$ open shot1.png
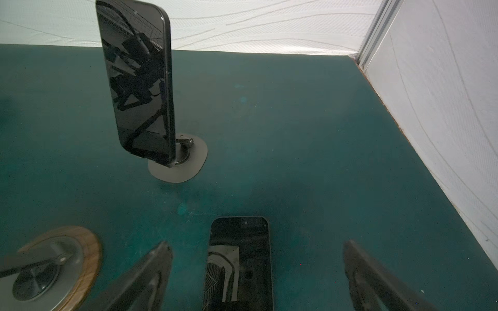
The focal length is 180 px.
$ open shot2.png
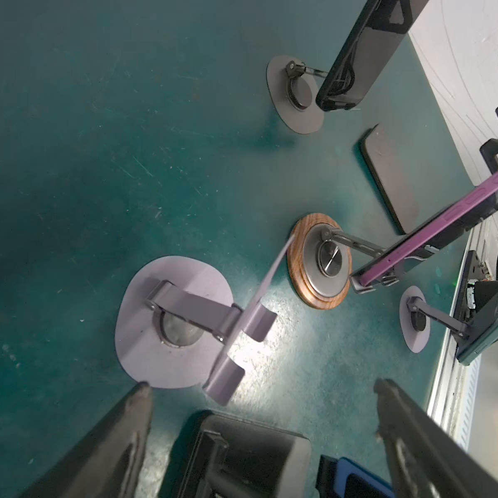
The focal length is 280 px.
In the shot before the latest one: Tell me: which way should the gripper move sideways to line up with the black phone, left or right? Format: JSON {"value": "left"}
